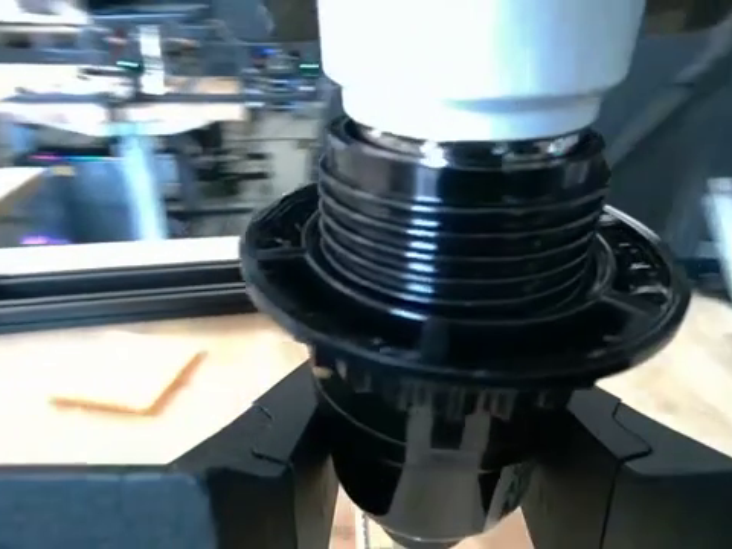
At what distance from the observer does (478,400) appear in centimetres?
5.6

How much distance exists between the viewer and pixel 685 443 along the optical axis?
0.202ft

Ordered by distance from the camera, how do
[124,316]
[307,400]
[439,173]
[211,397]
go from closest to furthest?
[439,173] < [307,400] < [211,397] < [124,316]

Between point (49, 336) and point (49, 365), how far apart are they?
4.4 centimetres

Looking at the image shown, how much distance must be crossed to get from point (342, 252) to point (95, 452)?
30.2 cm

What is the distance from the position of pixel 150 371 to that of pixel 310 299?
336 millimetres

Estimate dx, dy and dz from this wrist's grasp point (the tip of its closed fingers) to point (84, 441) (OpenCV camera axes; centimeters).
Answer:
(-18.5, 8.2, 19.5)

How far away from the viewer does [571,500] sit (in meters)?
0.069

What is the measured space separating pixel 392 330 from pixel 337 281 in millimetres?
10

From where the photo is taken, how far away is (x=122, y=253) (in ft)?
1.759

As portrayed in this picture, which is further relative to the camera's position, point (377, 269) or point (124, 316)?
point (124, 316)

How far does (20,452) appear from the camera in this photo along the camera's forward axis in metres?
0.295

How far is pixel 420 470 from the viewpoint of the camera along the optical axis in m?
0.071

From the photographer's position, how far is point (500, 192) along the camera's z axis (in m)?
0.055

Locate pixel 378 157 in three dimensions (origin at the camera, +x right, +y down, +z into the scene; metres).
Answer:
(0.002, -0.013, 0.056)

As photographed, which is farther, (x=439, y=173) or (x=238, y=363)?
(x=238, y=363)

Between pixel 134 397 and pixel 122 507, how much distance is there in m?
0.334

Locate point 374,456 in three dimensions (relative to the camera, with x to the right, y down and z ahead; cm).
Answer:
(0.1, 2.7, 7.2)

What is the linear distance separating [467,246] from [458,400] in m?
0.018

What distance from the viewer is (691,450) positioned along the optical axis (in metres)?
0.059

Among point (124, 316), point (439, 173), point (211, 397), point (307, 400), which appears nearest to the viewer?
point (439, 173)

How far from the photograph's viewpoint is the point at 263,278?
0.215 feet

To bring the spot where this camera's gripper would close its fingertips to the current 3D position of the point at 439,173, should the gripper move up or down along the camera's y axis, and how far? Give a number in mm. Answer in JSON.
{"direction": "up", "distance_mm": 31}

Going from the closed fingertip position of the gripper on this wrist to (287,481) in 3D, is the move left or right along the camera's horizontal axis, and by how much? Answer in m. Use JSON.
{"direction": "left", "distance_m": 0.022}

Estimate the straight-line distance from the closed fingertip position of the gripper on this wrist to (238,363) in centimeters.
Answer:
29.2

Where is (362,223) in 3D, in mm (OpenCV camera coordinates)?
(0, -6, 61)
